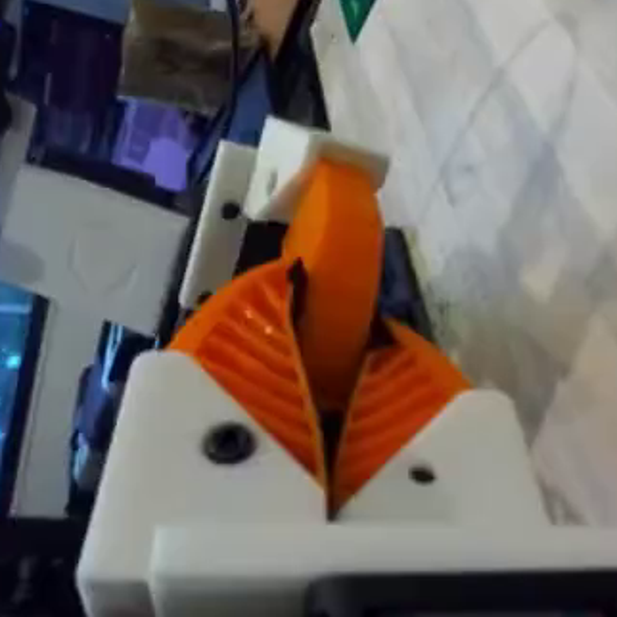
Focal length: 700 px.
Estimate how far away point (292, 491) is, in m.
0.131
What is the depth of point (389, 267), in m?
0.538
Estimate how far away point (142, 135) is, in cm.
203.8
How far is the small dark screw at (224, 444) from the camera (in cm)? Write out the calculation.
Physical size ≈ 1.0 cm
Opposite edges: (204, 444), (255, 444)
Size in the image = 255 - 204 = 51 px
Depth = focal length * physical size / size in the image = 700 * 1.0 / 51 = 13.7 cm
